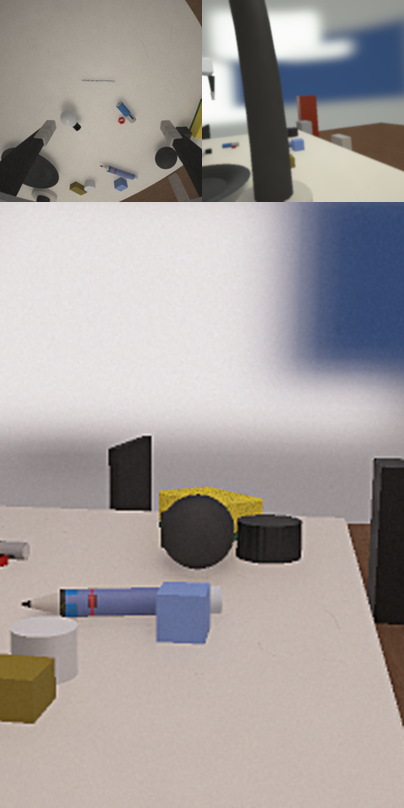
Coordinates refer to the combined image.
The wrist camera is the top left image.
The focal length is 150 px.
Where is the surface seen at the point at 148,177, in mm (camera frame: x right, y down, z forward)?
(143, 231, 399)

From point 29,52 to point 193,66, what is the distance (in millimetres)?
319

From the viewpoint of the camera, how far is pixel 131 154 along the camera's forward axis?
35.1 cm

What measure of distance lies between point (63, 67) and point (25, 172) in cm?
21.1

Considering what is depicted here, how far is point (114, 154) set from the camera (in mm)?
349

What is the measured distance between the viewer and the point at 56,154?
34.5cm

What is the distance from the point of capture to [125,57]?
255mm

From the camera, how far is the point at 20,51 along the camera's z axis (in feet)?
0.80

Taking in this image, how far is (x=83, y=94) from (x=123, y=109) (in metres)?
0.08

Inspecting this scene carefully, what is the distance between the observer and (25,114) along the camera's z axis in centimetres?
29.6

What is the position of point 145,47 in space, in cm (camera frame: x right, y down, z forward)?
(7.9, -9.5, 24.8)

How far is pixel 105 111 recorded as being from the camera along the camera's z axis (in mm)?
299

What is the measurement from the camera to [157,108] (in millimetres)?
299

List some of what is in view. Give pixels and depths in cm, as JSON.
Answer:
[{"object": "battery", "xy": [125, 112], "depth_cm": 28.5}, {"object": "bulb", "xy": [70, 119], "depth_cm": 27.1}, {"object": "marker", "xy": [120, 172], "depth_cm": 36.0}, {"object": "ball", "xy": [166, 157], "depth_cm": 30.2}, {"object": "nut", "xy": [121, 122], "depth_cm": 30.8}, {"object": "cube", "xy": [120, 184], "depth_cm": 36.9}]
